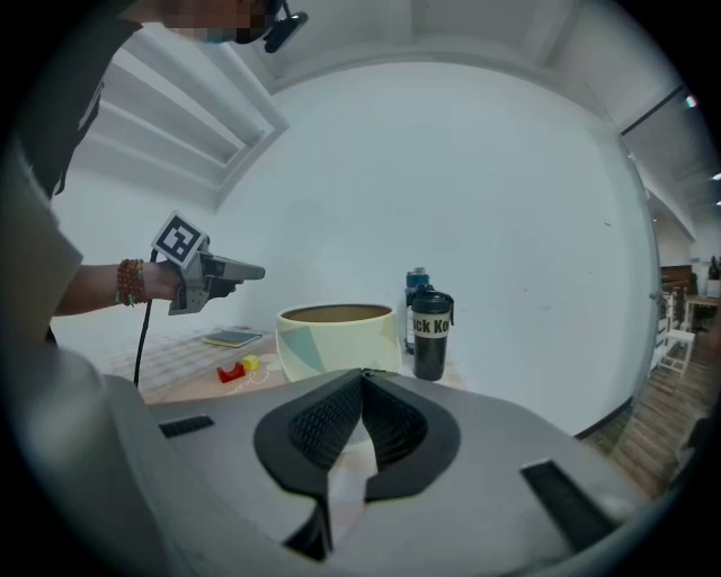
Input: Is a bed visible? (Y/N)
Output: N.
Input: Camera distance of the container located at (337,339)? Don't use digits.
Output: Seven inches.
